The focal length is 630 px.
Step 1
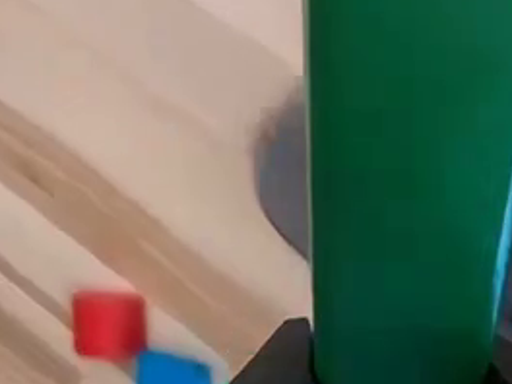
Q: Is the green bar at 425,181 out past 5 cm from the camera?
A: yes
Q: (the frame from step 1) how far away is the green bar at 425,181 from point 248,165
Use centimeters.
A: 22.0
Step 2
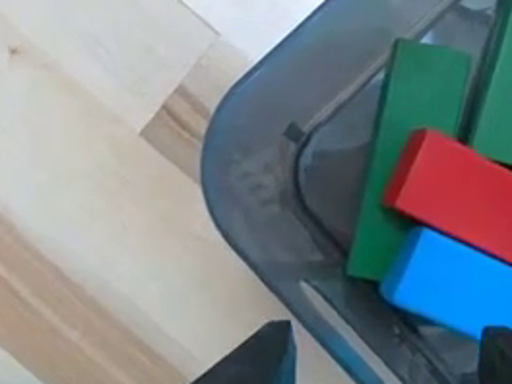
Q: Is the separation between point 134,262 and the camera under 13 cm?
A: no
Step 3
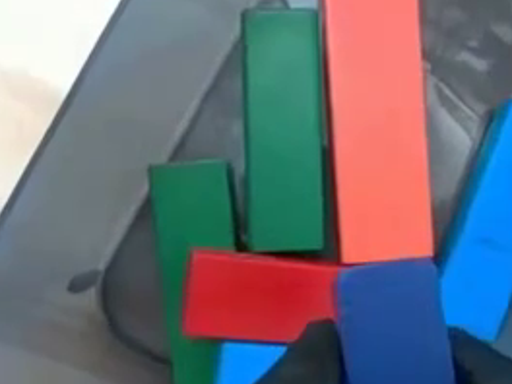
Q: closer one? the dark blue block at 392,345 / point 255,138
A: dark blue block at 392,345
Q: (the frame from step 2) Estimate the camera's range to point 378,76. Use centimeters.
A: 21.0
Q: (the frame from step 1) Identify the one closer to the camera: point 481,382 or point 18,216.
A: point 481,382
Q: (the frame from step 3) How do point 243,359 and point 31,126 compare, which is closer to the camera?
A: point 243,359
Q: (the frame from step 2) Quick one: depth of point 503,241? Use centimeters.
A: 17.8
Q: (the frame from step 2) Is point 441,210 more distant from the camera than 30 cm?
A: no
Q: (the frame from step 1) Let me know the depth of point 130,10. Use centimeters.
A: 30.7
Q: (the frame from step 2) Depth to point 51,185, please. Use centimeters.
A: 22.6
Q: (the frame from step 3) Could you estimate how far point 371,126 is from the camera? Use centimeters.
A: 19.3
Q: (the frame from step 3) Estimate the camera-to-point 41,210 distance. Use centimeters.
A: 21.9
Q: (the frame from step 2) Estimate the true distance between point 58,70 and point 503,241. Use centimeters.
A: 15.6
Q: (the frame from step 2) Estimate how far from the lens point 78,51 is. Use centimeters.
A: 22.4
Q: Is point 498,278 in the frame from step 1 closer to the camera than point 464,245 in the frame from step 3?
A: yes
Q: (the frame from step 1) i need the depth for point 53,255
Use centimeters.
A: 33.8
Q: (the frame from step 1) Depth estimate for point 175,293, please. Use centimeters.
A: 31.2
